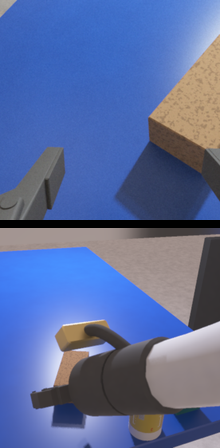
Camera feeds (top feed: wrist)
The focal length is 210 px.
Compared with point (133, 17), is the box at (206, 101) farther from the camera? No.
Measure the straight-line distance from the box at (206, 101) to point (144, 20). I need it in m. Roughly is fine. Approximately 0.17 m.
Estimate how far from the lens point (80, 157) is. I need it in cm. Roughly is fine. Approximately 17 cm.
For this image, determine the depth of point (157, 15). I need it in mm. Approximately 267 mm.
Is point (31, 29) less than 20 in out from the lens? Yes.
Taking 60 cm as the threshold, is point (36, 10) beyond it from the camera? No.
